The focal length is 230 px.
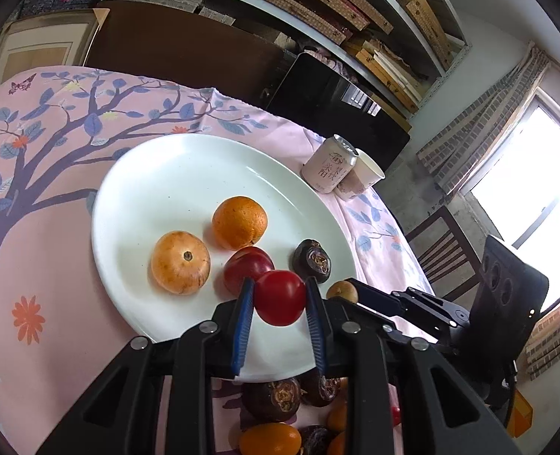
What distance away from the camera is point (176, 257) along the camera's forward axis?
0.13 m

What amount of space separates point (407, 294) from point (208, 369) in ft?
0.59

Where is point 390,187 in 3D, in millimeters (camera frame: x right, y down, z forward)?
(802, -292, 1510)

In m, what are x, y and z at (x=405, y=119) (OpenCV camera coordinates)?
(0.896, -0.770, 1.326)

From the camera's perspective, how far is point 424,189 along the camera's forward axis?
1285mm

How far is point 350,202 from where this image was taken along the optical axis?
421mm

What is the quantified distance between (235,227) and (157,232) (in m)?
0.07

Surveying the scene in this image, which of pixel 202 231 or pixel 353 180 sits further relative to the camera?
pixel 353 180

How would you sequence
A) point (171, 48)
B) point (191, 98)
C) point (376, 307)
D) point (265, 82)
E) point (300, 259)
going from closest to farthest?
point (376, 307), point (300, 259), point (191, 98), point (171, 48), point (265, 82)

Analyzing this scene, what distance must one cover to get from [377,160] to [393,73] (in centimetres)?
58.1

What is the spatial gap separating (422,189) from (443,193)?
0.520 ft

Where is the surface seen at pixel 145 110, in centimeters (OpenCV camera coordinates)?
(-19.4, -17.0, 25.7)

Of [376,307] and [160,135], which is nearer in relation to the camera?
[376,307]

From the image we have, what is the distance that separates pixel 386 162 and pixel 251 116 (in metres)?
1.26

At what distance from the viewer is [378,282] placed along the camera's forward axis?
0.31 meters

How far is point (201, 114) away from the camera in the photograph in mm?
317

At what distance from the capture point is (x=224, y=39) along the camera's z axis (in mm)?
682

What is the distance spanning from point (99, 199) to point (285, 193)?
214 mm

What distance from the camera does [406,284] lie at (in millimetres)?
330

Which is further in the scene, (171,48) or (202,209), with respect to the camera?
(171,48)

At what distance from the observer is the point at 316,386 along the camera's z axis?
140 millimetres

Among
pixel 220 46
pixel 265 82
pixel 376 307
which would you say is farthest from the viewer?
pixel 265 82

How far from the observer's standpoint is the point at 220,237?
17.8 cm
